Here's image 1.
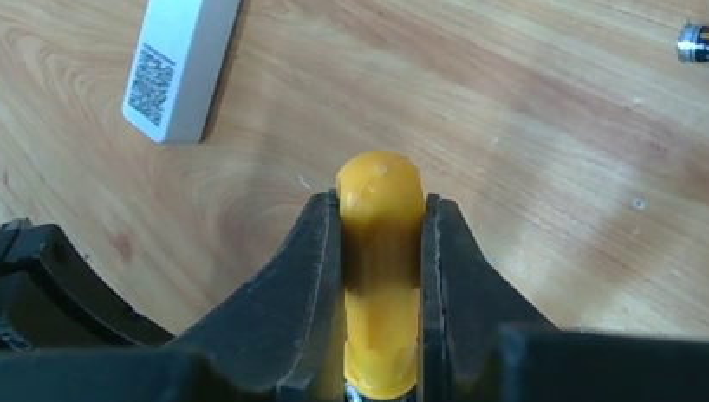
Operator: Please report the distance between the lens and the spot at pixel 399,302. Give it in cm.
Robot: Approximately 13.9 cm.
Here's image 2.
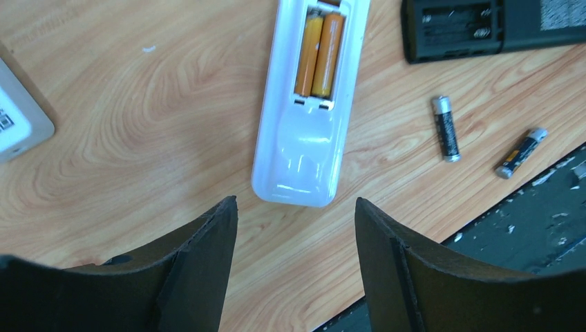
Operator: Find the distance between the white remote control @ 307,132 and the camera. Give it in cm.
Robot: Approximately 17.2 cm.
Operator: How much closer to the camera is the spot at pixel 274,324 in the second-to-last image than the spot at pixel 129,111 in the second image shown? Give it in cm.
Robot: 7.3 cm.
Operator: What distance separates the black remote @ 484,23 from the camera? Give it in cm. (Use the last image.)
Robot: Approximately 18.6 cm.
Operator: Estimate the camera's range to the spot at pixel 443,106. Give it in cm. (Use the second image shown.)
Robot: Approximately 18.6 cm.
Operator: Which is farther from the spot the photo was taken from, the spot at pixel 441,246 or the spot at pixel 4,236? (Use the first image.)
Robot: The spot at pixel 4,236.
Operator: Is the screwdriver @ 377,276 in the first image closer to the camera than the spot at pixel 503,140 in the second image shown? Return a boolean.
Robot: True
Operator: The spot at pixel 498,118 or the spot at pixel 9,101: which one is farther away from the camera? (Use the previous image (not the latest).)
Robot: The spot at pixel 9,101.
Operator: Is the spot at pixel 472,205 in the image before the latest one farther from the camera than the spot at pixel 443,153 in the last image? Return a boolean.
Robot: True
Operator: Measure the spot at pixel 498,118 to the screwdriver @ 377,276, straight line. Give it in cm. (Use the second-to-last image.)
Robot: Approximately 10.6 cm.
